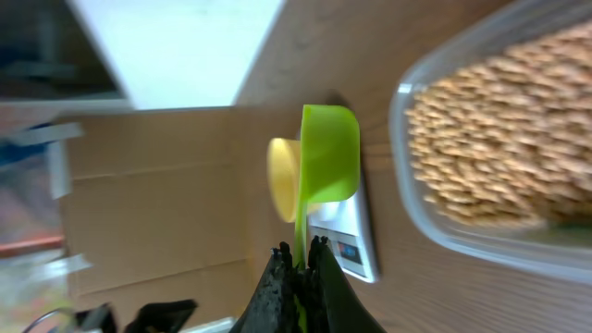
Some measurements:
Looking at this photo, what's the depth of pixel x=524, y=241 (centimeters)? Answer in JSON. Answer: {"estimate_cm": 14.5}
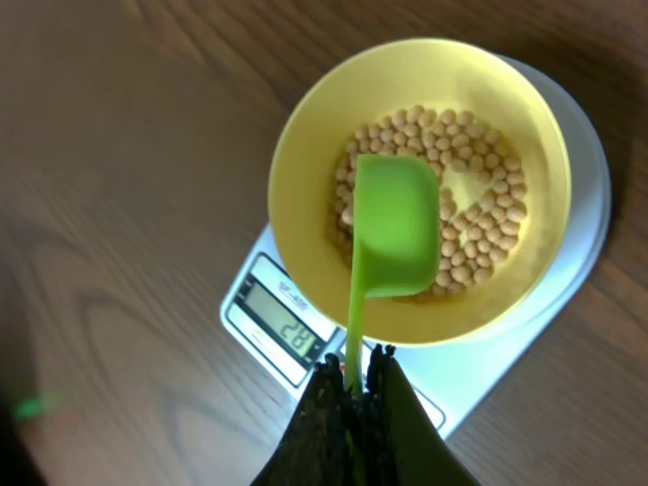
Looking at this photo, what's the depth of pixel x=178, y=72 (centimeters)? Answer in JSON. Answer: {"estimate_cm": 32.5}
